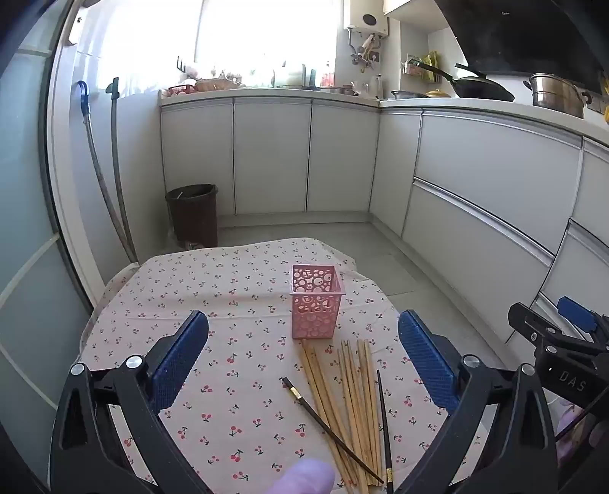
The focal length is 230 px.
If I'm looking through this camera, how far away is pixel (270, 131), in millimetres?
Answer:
Estimated at 1095 mm.
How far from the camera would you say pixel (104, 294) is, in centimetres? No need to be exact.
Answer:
About 40 cm from the camera.
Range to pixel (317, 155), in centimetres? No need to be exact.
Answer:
Pixel (317, 155) sits about 121 cm away.
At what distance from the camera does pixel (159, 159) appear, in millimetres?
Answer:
About 993 mm from the camera.
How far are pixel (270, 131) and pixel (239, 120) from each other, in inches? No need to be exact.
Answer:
Around 7 in, point to point.
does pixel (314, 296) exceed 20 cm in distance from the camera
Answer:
yes
